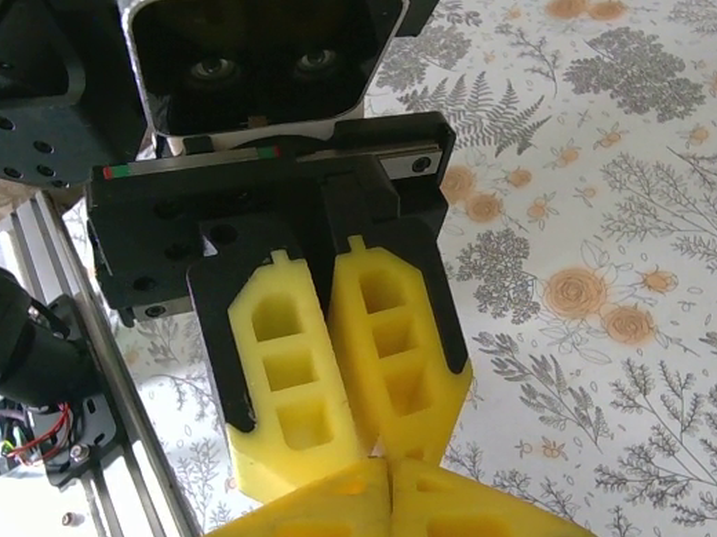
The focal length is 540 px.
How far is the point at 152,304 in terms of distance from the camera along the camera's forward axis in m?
0.15

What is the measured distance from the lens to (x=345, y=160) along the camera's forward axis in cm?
14.0

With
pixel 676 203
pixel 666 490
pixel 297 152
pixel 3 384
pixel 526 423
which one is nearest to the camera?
pixel 297 152

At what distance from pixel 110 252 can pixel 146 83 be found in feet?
0.17

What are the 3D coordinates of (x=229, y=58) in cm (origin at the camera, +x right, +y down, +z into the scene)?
(-2.1, -3.4, 9.0)

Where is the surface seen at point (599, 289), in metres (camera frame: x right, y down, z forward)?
(0.167, 0.015, 0.364)

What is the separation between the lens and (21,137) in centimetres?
19.1

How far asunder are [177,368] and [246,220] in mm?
375

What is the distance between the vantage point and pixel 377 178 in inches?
5.43

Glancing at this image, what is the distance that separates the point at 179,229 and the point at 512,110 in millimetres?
417

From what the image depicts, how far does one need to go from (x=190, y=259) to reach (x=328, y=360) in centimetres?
4.8

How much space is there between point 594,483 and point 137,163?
298 millimetres

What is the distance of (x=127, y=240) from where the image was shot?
0.13 metres

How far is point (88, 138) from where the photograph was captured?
189 millimetres

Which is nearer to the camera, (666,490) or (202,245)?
(202,245)

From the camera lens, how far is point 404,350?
0.13 meters

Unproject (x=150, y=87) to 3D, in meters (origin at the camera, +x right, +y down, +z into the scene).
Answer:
(-0.035, -0.031, 0.093)

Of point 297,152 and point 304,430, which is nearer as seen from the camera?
point 304,430

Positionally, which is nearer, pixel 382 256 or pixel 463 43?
pixel 382 256

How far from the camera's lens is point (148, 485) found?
0.41 meters

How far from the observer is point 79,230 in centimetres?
63.1

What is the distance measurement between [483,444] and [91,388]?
34.3cm

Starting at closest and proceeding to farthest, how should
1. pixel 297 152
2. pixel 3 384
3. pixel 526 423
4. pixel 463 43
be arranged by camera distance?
pixel 297 152 < pixel 526 423 < pixel 3 384 < pixel 463 43
